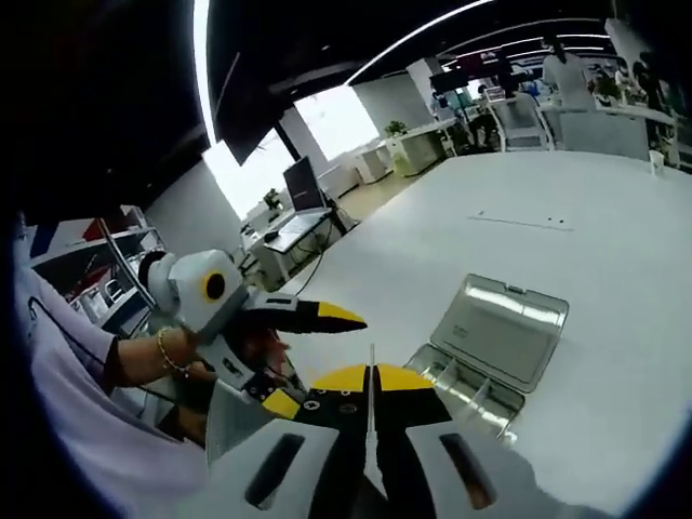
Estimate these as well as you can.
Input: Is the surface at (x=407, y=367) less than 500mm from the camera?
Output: yes
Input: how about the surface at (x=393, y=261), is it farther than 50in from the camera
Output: no
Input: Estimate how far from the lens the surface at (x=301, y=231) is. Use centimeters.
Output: 88.3cm
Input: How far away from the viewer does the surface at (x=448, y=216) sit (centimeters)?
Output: 63.9cm
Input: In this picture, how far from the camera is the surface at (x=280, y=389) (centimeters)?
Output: 14.5cm
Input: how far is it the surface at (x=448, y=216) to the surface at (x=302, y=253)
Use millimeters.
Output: 2877mm
